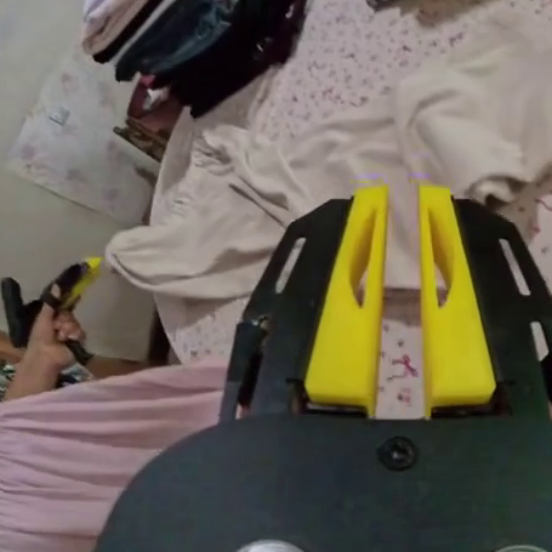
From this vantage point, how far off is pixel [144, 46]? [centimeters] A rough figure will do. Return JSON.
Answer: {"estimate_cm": 67}
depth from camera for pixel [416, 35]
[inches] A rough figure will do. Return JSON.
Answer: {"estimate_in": 16}
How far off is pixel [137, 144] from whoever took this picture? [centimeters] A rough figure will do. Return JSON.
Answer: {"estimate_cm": 192}
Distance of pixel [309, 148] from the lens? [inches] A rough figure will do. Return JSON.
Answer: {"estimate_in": 19}
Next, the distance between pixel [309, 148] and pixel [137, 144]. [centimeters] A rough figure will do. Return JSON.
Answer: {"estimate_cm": 178}
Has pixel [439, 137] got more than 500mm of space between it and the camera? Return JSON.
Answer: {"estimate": false}
